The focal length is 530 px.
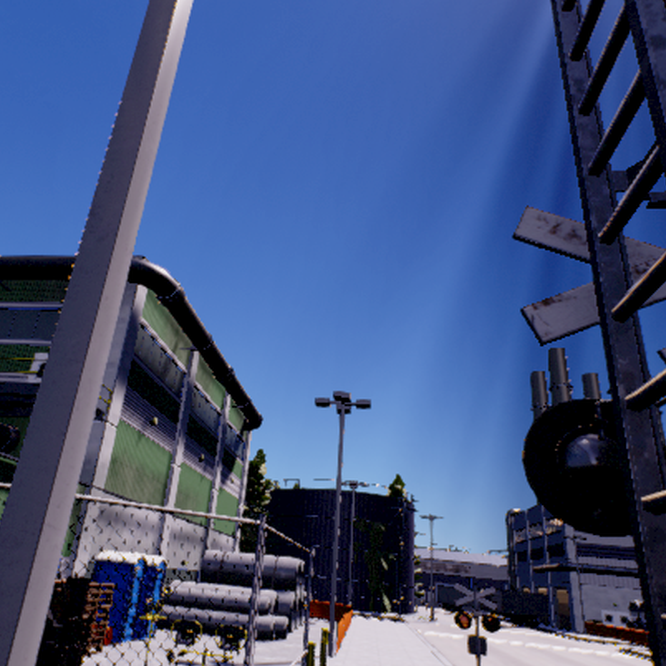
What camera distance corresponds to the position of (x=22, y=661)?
67.1 inches

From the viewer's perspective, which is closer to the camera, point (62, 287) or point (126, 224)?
point (126, 224)

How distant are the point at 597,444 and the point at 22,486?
8.89 ft

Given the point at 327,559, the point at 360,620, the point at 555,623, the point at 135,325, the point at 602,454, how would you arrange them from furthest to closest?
the point at 555,623
the point at 327,559
the point at 360,620
the point at 135,325
the point at 602,454

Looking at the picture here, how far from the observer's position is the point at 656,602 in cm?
232

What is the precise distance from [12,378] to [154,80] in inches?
874

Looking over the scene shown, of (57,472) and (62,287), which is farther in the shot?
(62,287)

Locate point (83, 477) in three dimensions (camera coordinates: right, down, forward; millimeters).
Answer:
(-9359, 5430, 18684)

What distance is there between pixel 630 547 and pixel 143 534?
61.3 meters

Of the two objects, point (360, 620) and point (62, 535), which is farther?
point (360, 620)

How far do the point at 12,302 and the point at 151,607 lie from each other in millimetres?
15723

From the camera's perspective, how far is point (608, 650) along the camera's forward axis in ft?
135

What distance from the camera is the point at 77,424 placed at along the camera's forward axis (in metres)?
2.04

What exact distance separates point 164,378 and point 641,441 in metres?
25.7

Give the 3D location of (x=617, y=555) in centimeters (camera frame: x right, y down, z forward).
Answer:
(3235, 2599, 6403)

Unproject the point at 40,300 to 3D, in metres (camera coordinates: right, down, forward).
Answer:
(-13.09, -1.40, 22.41)

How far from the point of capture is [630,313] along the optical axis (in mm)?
2811

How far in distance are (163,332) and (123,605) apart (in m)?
12.5

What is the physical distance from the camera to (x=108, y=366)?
67.6 feet

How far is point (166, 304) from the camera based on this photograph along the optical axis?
75.1 feet

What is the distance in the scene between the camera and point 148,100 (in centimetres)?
273

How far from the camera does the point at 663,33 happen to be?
266 centimetres

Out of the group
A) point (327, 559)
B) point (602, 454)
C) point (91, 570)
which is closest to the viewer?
point (602, 454)
